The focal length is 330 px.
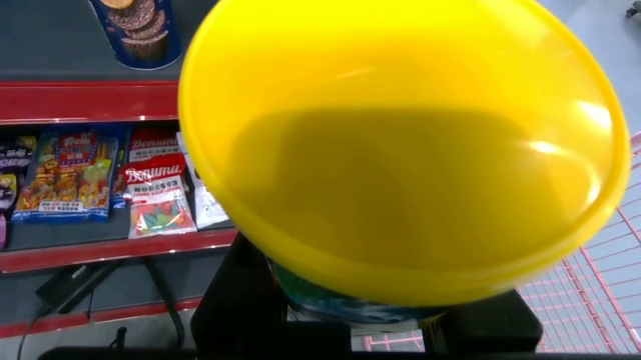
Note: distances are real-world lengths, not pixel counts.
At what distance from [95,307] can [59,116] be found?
83.7cm

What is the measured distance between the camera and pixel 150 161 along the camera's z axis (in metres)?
0.70

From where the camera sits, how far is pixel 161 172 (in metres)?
0.68

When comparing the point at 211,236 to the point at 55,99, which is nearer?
the point at 55,99

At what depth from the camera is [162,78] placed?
0.34m

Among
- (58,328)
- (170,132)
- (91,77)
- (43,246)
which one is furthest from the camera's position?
(58,328)

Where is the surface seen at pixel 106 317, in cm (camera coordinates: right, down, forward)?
(-61.1, 39.5, 95.3)

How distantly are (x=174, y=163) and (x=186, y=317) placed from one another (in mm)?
552

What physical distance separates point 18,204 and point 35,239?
74 mm

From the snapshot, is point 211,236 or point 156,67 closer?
point 156,67

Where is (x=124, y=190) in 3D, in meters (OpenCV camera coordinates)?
(-0.398, 0.019, 0.678)

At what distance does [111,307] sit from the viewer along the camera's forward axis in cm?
95.3

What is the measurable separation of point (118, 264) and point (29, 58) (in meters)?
0.84

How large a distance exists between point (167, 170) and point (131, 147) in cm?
12.8

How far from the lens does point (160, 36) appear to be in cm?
31.3

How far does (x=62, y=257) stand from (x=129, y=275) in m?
0.38

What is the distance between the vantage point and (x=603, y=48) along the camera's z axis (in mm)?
2177

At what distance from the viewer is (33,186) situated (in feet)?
2.10

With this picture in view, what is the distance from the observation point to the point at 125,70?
0.33m

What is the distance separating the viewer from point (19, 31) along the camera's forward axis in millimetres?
336

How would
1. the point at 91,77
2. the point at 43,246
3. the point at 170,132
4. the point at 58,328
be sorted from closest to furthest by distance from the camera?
the point at 91,77, the point at 43,246, the point at 170,132, the point at 58,328

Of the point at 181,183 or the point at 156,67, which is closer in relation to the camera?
the point at 156,67

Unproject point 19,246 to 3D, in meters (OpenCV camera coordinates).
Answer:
(-0.557, 0.122, 0.617)
